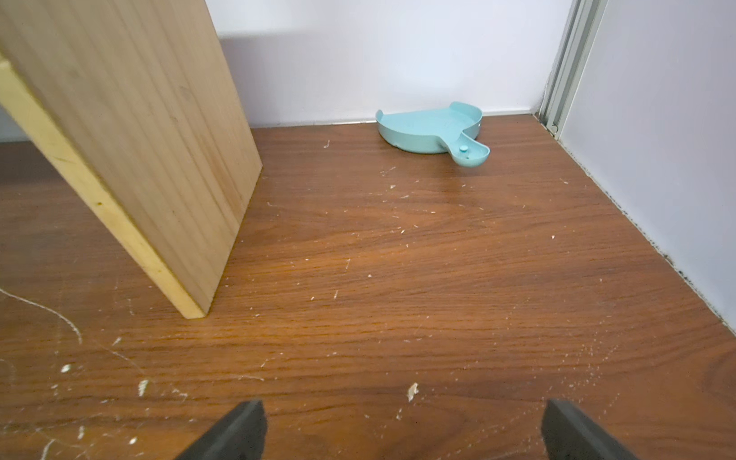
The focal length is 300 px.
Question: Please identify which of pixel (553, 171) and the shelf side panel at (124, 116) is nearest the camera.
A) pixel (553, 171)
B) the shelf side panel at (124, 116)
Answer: B

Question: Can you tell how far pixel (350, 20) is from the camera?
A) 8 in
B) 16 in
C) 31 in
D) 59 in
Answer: B

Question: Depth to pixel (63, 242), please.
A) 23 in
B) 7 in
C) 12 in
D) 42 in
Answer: C

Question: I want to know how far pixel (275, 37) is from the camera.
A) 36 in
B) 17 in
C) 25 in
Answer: B

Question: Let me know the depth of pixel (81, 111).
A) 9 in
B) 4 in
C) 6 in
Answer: C

